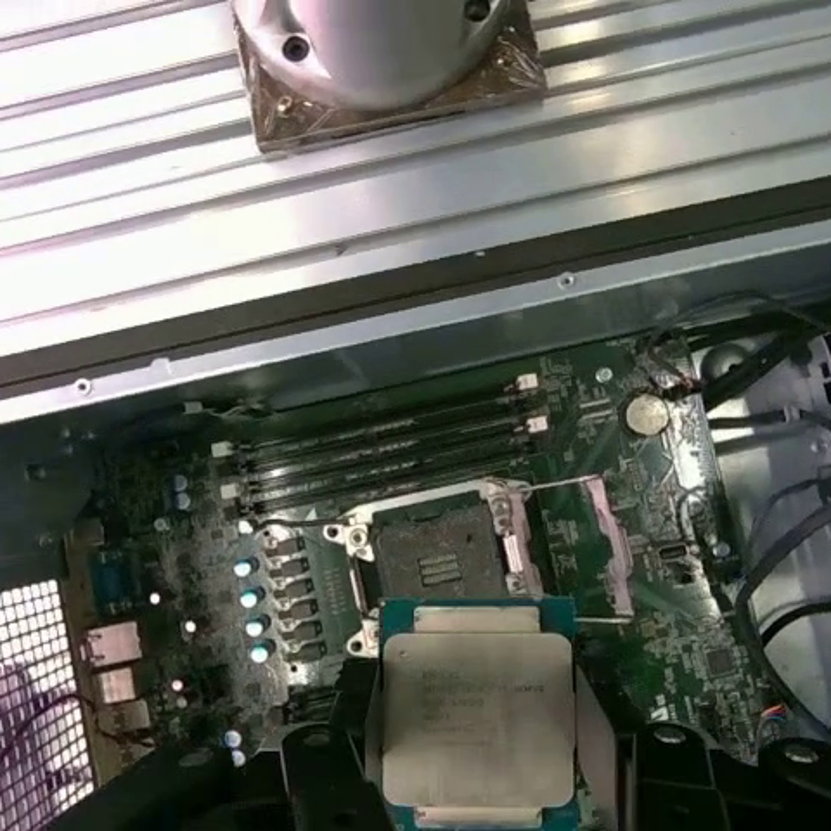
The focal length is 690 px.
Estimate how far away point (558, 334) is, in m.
0.308
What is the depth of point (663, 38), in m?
0.370
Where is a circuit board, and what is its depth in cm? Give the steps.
Position in the image: (606, 457)
Edges: (144, 643), (729, 540)
Span in pixels = √((729 − 144)² + (643 − 540)²) = 594 px
Actual span ≈ 28.0 cm
Distance = focal length × actual span ÷ span in pixels = 690 × 28.0 ÷ 594 = 32.5 cm
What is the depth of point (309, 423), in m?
0.337
